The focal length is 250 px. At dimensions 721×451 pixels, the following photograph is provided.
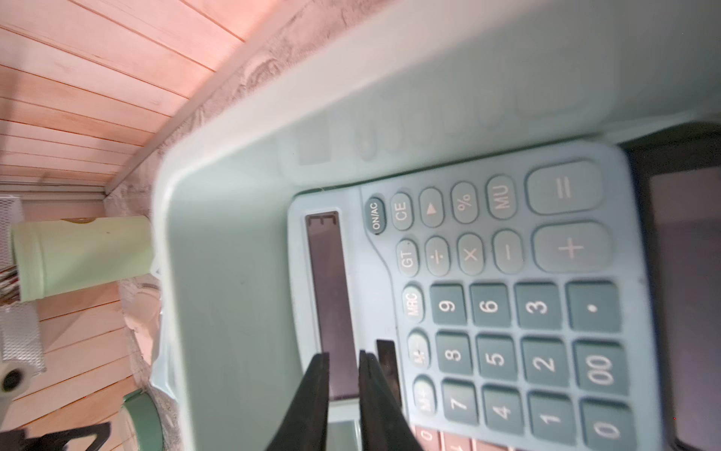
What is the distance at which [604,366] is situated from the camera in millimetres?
92

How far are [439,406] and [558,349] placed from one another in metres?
0.059

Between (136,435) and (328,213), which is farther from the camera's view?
(136,435)

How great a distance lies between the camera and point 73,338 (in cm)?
57.8

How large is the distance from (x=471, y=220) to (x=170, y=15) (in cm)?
34.9

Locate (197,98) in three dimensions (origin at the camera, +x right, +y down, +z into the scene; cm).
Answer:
(-19.9, -15.5, 33.8)

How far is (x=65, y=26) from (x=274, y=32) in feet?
0.706

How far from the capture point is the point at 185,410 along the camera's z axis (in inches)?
3.98

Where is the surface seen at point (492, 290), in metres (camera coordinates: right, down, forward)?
(0.063, 0.027, 0.108)

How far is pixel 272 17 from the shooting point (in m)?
0.254

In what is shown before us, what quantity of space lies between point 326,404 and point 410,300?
6.9 centimetres

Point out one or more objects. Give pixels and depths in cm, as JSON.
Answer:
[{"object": "mint-green cup", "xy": [81, 258], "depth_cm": 37.3}, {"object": "blue calculator", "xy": [526, 311], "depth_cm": 10.3}]

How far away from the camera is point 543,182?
0.097m

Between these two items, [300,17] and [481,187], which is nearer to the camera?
[481,187]

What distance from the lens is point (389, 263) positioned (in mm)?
130

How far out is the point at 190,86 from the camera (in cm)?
36.5

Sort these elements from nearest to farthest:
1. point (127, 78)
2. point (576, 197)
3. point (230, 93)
point (576, 197), point (230, 93), point (127, 78)

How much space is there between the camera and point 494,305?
10.8 cm
